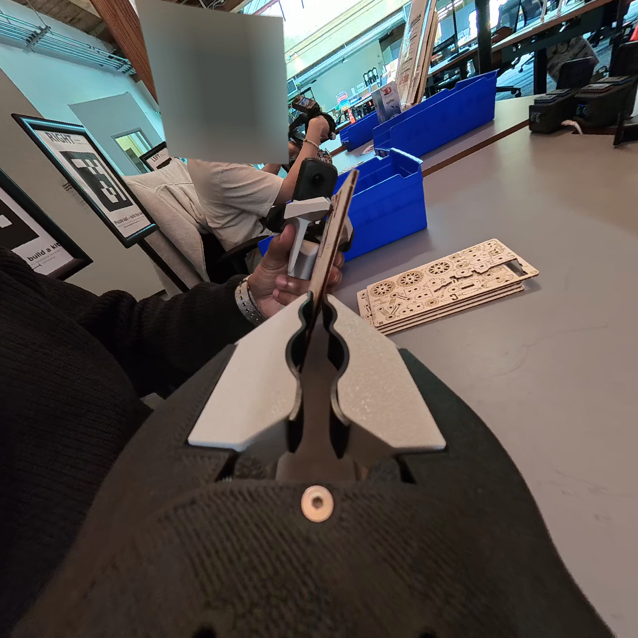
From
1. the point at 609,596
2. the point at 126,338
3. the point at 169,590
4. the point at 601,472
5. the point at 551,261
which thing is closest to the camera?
the point at 169,590

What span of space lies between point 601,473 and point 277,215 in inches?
11.27

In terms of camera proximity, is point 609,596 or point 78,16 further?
point 78,16

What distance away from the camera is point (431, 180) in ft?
1.978

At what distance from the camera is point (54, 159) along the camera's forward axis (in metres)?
0.610

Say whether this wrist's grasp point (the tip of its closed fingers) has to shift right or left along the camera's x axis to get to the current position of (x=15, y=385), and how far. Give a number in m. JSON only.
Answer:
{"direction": "left", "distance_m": 0.244}

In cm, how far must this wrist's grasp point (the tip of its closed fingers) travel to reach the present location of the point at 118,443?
24.8

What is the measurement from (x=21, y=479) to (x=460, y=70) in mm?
4948

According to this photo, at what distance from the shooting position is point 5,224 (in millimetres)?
523

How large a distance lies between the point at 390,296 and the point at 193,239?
98.7 centimetres

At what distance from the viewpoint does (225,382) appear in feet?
0.263

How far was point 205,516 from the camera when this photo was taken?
0.048 metres

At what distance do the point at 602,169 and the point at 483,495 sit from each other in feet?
1.683

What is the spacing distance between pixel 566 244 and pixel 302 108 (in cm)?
118.7

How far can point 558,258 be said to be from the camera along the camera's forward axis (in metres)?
0.277

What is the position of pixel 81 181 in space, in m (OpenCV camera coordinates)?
(-0.586, -0.340, 0.660)

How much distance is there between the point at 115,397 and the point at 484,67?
1.773 m

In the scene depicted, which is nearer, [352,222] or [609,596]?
[609,596]

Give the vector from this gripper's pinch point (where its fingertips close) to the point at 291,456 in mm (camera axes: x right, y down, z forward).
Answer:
(-24, 139, 89)

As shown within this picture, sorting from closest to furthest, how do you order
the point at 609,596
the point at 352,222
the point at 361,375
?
the point at 361,375 < the point at 609,596 < the point at 352,222

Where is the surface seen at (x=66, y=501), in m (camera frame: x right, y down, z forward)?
(-0.192, 0.139, 0.203)

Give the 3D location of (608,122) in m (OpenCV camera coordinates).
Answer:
(0.463, -0.314, 0.428)

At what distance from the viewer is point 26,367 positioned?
8.98 inches

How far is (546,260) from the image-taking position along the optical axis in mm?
282

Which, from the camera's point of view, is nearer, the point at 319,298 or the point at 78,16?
the point at 319,298

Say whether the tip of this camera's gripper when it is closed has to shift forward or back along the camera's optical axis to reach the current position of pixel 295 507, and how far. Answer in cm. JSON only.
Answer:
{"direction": "back", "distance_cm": 10.3}

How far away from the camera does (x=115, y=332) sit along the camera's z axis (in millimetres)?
366
